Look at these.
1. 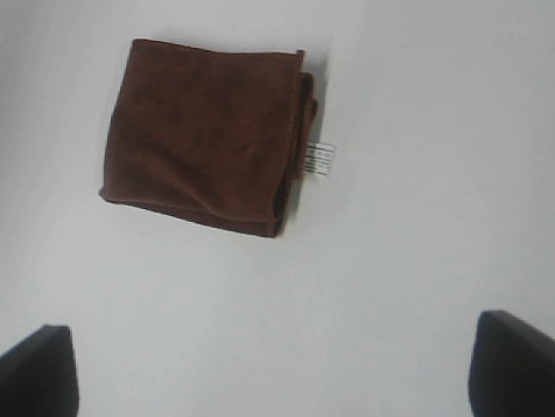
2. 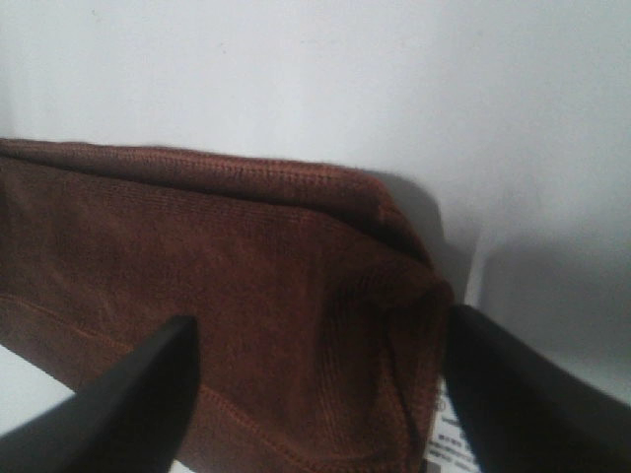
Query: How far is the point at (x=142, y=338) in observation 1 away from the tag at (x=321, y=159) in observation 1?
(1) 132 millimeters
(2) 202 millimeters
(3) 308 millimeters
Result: 2
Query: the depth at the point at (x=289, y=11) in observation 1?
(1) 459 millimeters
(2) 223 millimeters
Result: 1
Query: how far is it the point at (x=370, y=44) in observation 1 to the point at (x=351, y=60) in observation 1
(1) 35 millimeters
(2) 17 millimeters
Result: 2
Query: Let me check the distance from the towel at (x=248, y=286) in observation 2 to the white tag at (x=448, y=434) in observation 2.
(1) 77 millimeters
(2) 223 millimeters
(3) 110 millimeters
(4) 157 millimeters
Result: 1
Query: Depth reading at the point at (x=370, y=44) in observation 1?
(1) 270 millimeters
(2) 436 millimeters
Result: 2
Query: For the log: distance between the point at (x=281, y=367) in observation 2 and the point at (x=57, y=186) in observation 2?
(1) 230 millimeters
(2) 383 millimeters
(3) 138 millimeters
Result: 3
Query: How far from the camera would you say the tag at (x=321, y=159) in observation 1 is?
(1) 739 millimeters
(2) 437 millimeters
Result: 2
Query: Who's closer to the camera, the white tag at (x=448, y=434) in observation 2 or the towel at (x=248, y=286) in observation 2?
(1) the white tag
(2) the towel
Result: 1
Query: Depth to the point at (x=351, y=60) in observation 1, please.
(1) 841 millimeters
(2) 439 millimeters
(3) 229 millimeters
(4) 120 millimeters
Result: 2
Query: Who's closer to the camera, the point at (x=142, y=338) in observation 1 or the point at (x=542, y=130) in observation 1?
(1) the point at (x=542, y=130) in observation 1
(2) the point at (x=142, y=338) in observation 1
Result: 1
